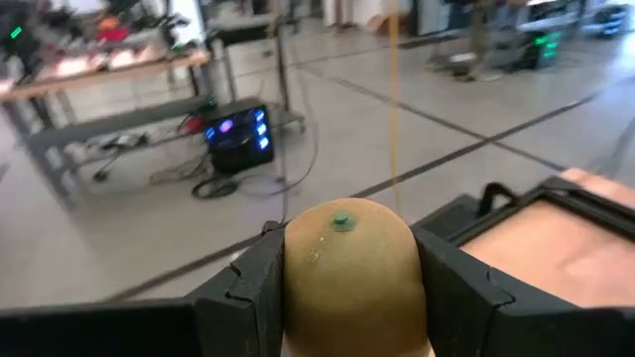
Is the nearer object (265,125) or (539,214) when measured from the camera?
(539,214)

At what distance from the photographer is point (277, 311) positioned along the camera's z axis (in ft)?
0.258

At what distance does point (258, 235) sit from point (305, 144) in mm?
1204

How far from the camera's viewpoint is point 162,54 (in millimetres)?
2352

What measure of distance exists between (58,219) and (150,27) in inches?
60.95

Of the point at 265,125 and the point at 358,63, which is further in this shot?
the point at 358,63

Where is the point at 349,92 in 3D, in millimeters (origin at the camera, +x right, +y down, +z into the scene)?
(371, -1112, 4010)

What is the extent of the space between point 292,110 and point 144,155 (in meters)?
1.463

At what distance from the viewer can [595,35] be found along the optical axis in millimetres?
5169

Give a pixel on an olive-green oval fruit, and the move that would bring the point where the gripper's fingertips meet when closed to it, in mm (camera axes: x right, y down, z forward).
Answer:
(346, 268), offset (-3, 4, -25)

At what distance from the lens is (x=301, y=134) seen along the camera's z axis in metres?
3.086

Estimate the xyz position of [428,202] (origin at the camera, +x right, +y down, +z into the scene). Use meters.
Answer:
(0.699, 0.136, 2.075)

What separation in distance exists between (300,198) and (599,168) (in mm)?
2157

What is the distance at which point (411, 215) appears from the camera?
197.9cm

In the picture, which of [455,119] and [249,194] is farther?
[455,119]

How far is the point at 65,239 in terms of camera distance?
6.507 feet

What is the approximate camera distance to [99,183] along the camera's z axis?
2525 millimetres

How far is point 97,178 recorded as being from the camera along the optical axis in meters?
2.586
